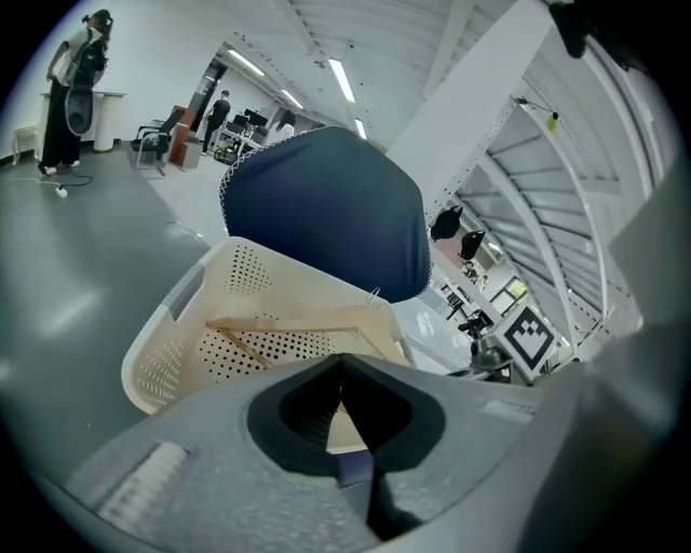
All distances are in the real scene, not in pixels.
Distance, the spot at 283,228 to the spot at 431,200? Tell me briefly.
About 549mm, straight-line.
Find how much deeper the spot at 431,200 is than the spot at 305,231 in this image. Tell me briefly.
Roughly 256mm.
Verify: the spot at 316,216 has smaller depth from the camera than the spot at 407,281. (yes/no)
Yes.
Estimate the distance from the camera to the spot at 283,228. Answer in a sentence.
Its depth is about 269mm.
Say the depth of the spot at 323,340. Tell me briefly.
355mm.
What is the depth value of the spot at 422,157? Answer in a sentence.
It's 428mm away.
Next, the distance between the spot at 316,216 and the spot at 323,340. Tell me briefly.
About 266mm.
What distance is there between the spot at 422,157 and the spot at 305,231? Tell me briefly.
Around 466mm, point to point.
